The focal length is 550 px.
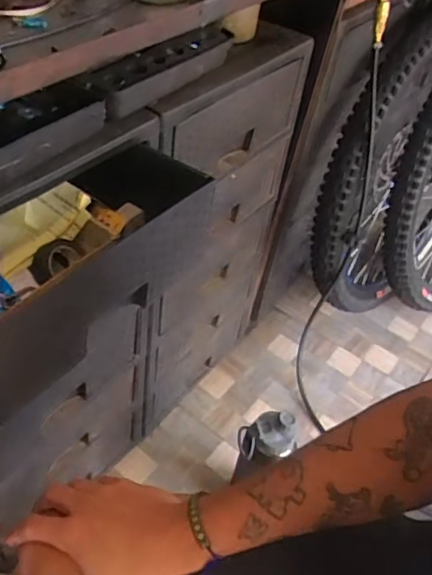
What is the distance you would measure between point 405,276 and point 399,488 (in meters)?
0.951

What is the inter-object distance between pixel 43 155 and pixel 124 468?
2.605ft

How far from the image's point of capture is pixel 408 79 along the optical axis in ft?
3.407

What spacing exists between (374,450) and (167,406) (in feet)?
2.836

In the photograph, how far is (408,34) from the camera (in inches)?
42.97

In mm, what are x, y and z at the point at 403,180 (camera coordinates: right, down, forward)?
(389, -227, 1171)

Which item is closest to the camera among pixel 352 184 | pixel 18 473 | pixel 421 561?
pixel 421 561

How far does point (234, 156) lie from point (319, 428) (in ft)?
2.235

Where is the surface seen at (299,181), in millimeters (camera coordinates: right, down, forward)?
(181, -237, 1221)

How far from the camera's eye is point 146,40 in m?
0.512

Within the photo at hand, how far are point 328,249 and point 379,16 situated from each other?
45.3 centimetres

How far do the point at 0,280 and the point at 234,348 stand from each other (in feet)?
2.987

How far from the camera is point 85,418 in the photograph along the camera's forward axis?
0.944 m

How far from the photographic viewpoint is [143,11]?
576 millimetres

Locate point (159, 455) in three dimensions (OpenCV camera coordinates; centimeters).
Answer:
(-12.3, 35.3, 120.0)

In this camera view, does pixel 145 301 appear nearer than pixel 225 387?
Yes

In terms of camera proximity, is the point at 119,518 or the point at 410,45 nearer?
the point at 119,518

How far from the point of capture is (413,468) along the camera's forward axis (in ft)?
1.453

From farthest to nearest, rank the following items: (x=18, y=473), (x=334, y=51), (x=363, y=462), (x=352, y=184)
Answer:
(x=352, y=184), (x=334, y=51), (x=18, y=473), (x=363, y=462)

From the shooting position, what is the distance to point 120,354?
91.7cm

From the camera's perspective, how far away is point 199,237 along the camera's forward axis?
64.2 centimetres

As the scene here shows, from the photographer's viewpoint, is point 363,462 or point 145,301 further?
point 145,301

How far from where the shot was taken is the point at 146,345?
97.8 cm
